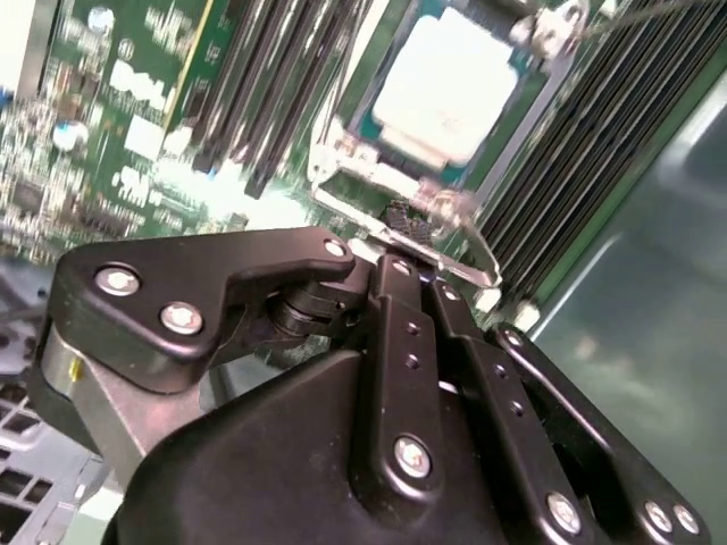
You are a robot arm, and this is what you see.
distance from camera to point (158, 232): 192 mm
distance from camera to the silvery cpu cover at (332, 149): 175 mm
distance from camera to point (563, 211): 189 mm
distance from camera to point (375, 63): 165 mm
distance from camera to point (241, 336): 101 mm
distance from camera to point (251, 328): 104 mm
